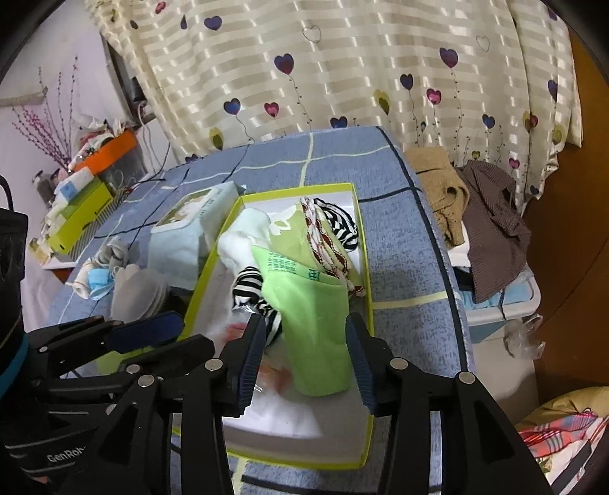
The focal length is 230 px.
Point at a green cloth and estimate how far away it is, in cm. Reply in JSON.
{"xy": [311, 301], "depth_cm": 15.5}
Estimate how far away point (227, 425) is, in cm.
14.4
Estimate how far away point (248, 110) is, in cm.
52.8
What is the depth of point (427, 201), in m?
0.26
